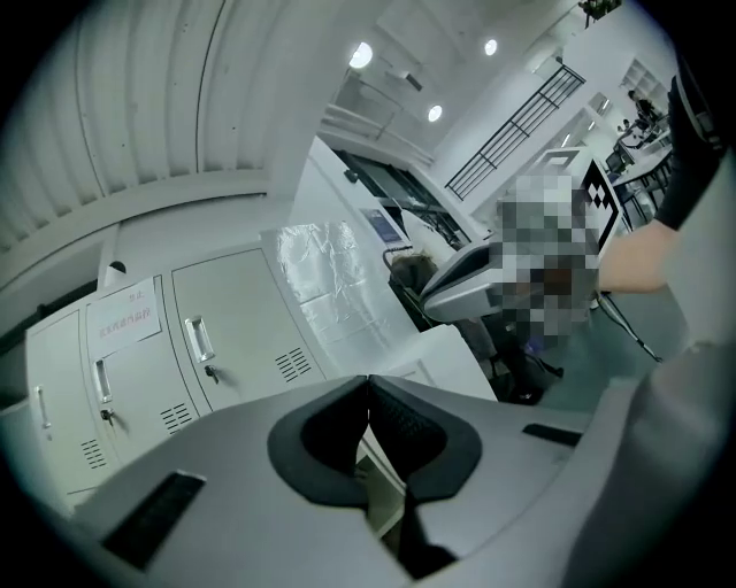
[INFO] the spot at column 477, row 200 depth (from camera): 5.00 m
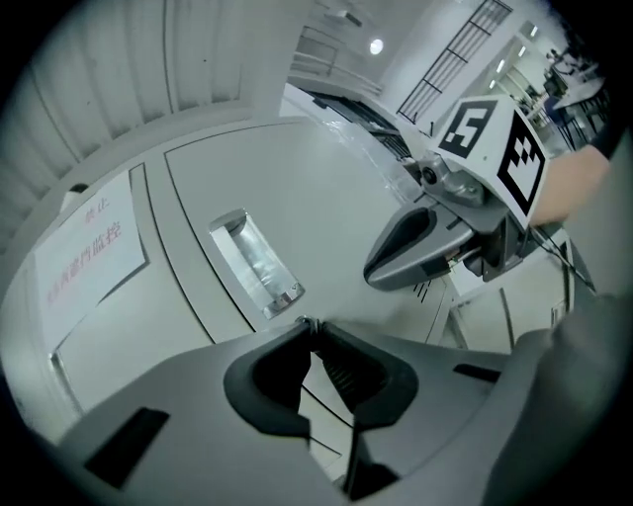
[INFO] the spot at column 372, row 120 depth (from camera): 3.43 m
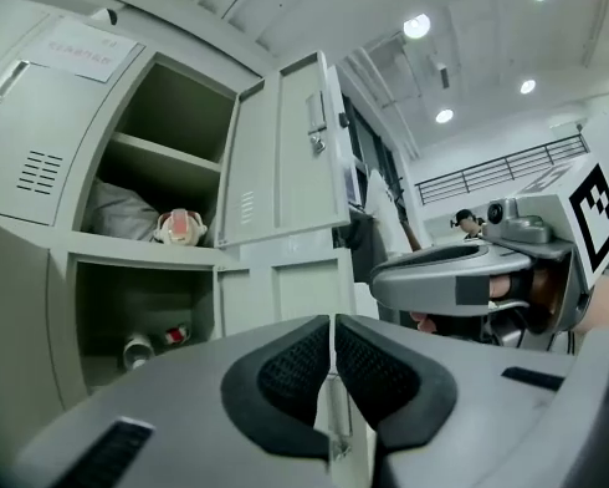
[INFO] the spot at column 420, row 89 depth (from camera): 3.47 m
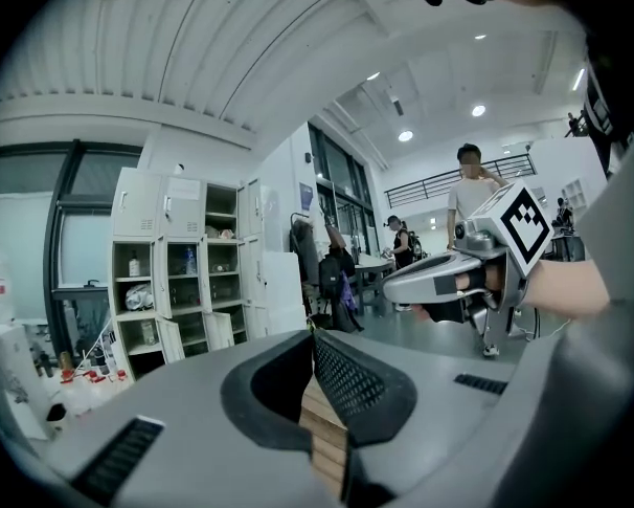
[INFO] the spot at column 341, row 109 depth (from camera): 3.50 m
